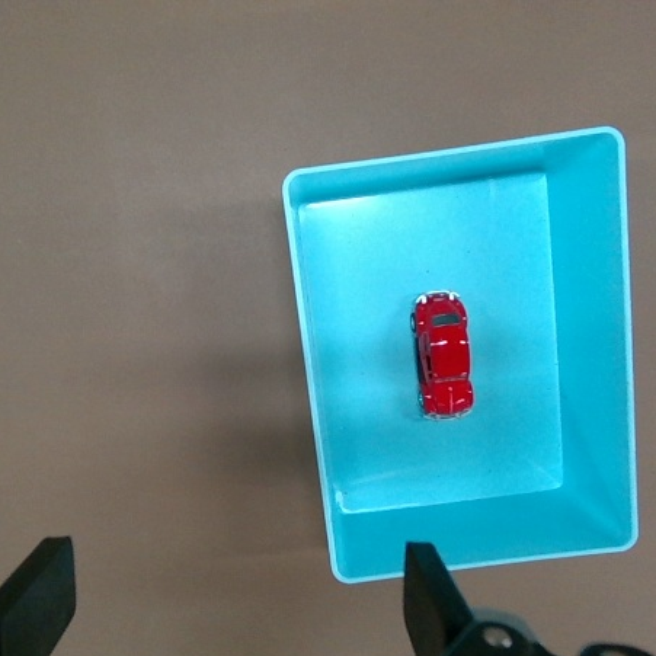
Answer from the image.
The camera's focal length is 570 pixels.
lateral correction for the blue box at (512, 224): right
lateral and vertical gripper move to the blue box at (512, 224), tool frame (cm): 21.7 right, 13.2 up
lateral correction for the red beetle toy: right
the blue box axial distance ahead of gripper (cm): 34.4
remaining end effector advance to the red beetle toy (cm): 32.4
